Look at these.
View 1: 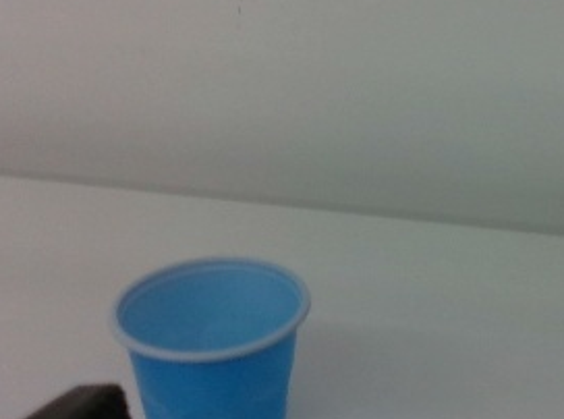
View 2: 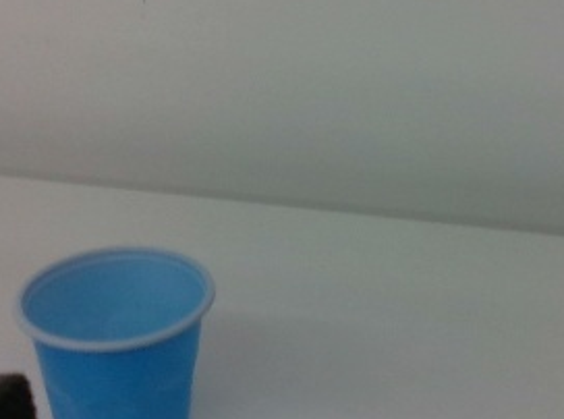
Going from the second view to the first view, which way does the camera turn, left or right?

left

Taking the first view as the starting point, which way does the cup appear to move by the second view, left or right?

left

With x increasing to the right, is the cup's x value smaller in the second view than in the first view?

yes

